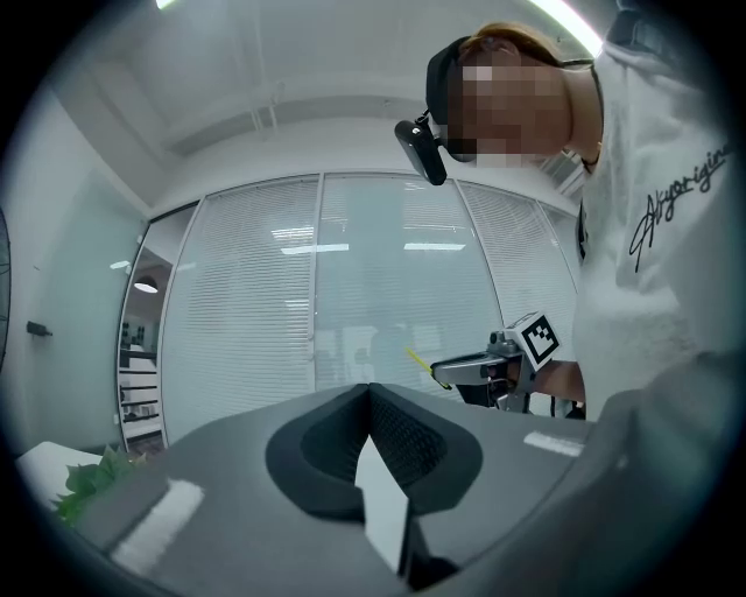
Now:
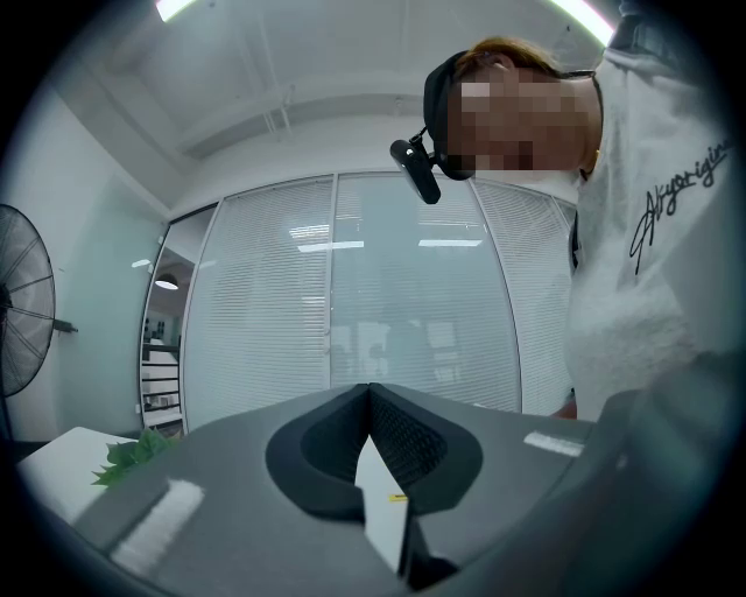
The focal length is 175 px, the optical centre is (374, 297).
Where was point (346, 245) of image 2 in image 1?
[331, 248]
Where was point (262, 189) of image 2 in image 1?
[246, 188]
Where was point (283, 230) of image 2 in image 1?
[266, 230]
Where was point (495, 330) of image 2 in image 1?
[483, 332]
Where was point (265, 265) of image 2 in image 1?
[246, 266]
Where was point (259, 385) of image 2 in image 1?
[240, 394]
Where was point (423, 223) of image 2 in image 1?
[409, 227]
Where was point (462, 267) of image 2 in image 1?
[448, 270]
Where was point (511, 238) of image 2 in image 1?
[496, 241]
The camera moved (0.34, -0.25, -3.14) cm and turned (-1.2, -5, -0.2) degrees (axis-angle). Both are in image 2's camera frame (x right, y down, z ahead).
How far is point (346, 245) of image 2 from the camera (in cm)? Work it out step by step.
In image 1: (331, 248)
Lens distortion: small
With the camera's turn undone = (331, 248) rotated by (1.2, 5, 0.2) degrees = (347, 245)
Parallax in x = 347 − 346 = 1 px, too small to triangulate
Depth ≈ 103.7 cm
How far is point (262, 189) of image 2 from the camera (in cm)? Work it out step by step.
In image 1: (246, 188)
Lens distortion: too large to triangulate
Depth ≈ 120.4 cm
